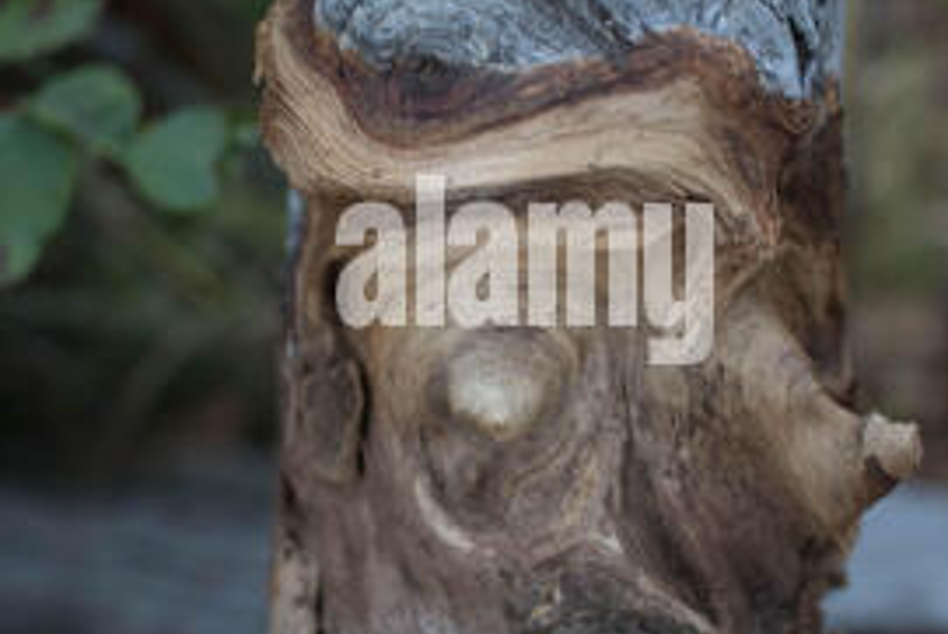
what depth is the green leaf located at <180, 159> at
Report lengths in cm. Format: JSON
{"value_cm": 69.4}
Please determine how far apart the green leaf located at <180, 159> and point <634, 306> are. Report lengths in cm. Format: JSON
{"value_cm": 14.4}
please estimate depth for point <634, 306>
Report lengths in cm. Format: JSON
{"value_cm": 61.3}
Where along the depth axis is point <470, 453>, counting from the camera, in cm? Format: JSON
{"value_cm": 62.4}
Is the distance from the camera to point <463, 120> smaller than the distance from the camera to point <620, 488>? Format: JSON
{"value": true}
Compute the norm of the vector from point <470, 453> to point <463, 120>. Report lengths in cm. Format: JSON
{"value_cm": 10.9}
